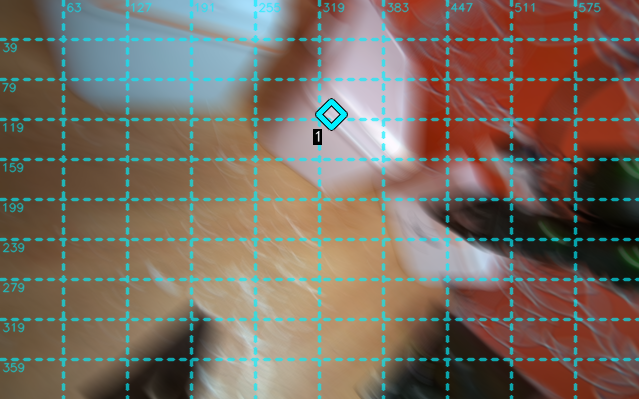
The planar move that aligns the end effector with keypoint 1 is 0.9 cm to the right and 5.1 cm up.
